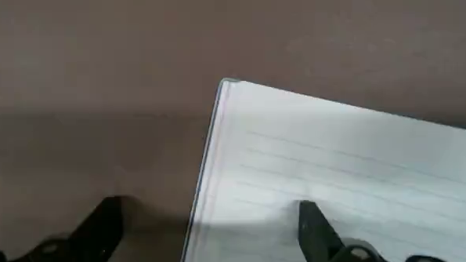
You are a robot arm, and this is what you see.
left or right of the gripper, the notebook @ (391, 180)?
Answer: right
